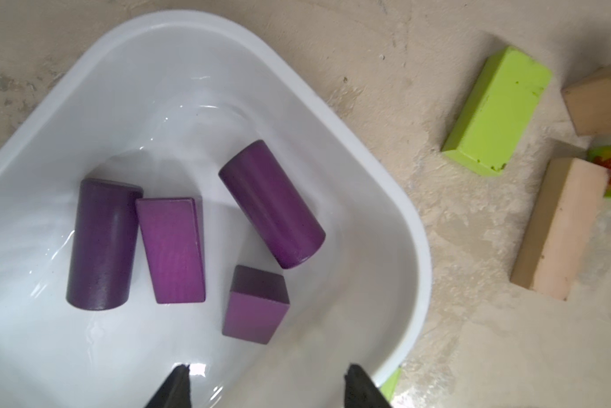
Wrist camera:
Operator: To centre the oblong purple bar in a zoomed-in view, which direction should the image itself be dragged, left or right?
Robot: right
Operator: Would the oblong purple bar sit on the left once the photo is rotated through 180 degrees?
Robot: no
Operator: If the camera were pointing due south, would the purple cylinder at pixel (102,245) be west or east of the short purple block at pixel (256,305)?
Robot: east
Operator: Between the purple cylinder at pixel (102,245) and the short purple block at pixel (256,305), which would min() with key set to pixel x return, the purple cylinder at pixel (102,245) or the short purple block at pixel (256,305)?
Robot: the purple cylinder
